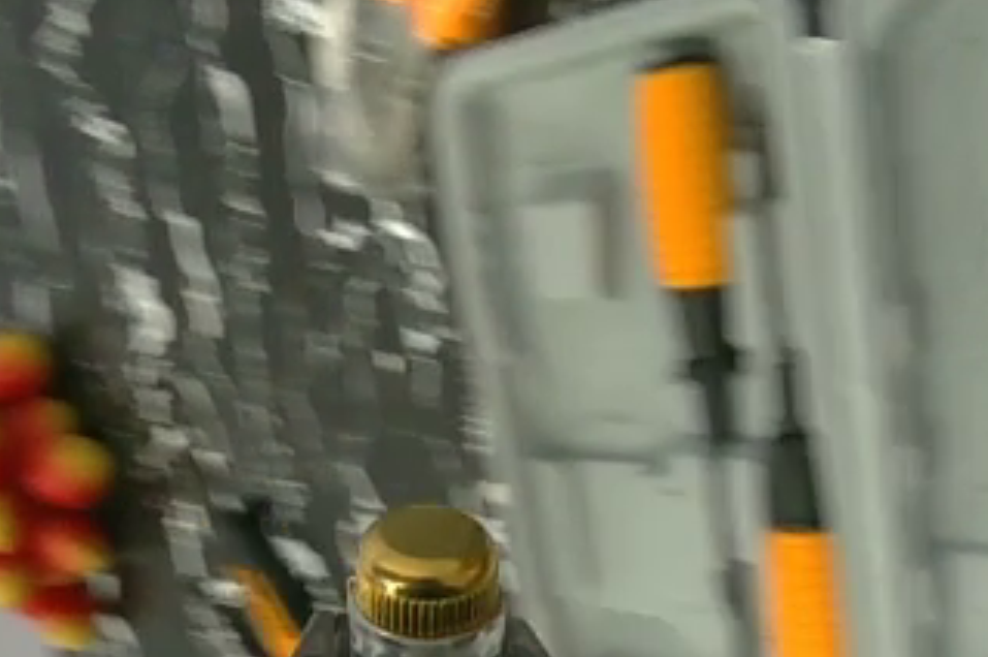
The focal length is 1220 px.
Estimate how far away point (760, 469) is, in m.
0.310
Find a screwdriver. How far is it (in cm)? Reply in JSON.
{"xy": [679, 94], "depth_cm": 28.9}
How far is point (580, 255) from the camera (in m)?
0.332
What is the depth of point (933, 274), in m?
0.269
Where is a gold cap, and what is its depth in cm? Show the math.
Pixel: (425, 568)
Edges: (357, 573), (497, 573)
Size in the image = 497 - 357 = 140 px
True size ~ 1.3 cm
Distance = focal length * true size / size in the image = 1220 * 1.3 / 140 = 11.3 cm
